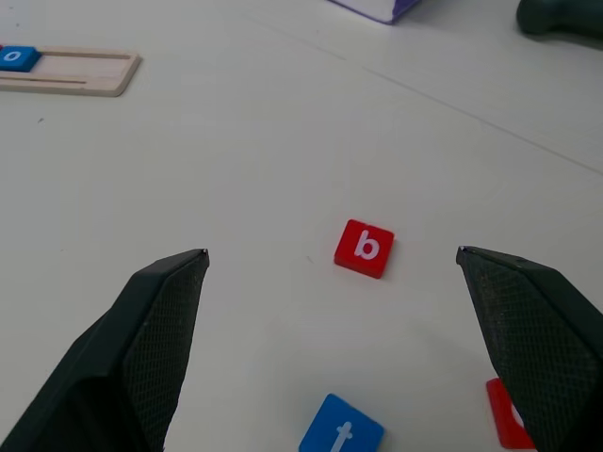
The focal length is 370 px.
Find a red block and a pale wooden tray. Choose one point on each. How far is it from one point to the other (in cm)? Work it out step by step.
Red block: at (365, 244), depth ≈ 21.5 cm
Pale wooden tray: at (66, 70), depth ≈ 32.7 cm
Offset in the image plane ≈ 28.7 cm
Depth offset = 32.7 - 21.5 = 11.2 cm
Distance = √(offset in the image plane² + depth offset²) = √(28.7² + 11.2²) = 30.8 cm
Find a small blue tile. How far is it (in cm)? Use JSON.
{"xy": [340, 428], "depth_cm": 15.0}
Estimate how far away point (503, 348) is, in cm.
8.2
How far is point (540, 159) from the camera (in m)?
0.265
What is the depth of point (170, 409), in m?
0.074
